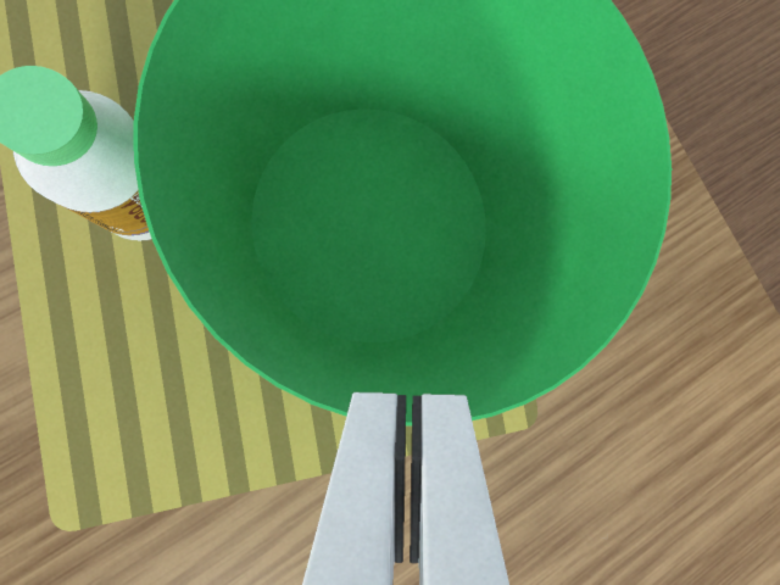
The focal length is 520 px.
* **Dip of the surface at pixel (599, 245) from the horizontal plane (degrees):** 82
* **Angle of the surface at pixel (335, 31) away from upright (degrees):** 11
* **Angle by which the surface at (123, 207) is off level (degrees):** 90
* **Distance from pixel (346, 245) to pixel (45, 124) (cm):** 15.9
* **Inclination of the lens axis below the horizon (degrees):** 79
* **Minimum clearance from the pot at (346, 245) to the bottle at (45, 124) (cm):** 1.9
